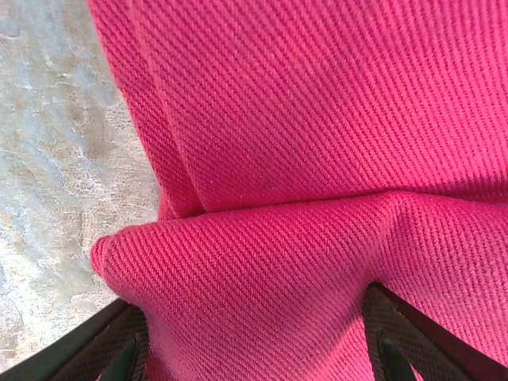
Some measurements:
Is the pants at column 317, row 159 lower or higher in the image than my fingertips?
In the image, the pants at column 317, row 159 appears higher than the fingertips.
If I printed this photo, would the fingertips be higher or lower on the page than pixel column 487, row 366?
In the photo, the fingertips appear higher than pixel column 487, row 366.
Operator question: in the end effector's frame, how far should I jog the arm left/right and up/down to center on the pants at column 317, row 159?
Move the gripper 0.015 m right and 0.044 m up.
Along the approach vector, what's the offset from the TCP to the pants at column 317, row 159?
Approximately 0.007 m.
